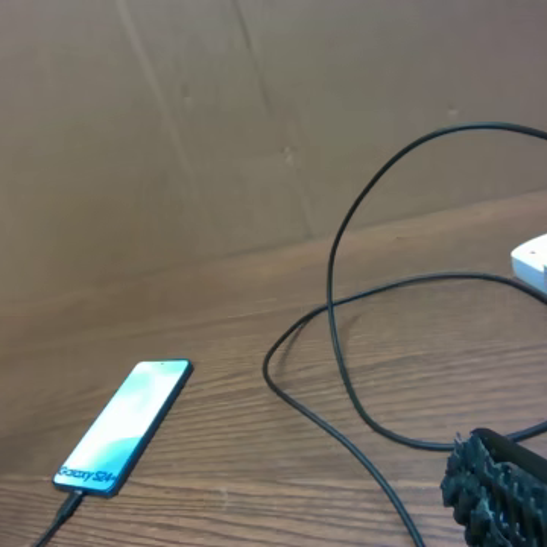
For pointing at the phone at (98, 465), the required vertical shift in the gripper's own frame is down.
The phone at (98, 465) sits 37.8 centimeters from the gripper's fingertips.
